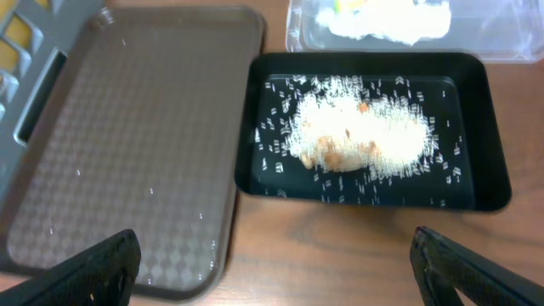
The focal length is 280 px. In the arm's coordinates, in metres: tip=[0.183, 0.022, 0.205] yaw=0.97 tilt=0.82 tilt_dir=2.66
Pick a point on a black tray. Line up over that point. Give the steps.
Black tray: pixel (446, 76)
Spot straight below the gripper: (295, 259)
Error right in the image: about 0.197 m
Error up in the image: about 0.215 m
Image right, in the arm's axes = (cos(yaw), sin(yaw)) = (cos(0.97), sin(0.97)) = (0.565, 0.825)
Image up, in the arm's axes = (-sin(yaw), cos(yaw)) = (-0.825, 0.565)
Move = error right * image right + error up * image up = 0.197 * (0.565, 0.825) + 0.215 * (-0.825, 0.565) = (-0.066, 0.284) m
New position = tip + move = (0.183, 0.022) + (-0.066, 0.284) = (0.117, 0.306) m
Length of the move = sqrt((-0.066)^2 + 0.284^2) = 0.292 m
Lined up already (within 0.02 m)? 0.292 >= 0.02, so no
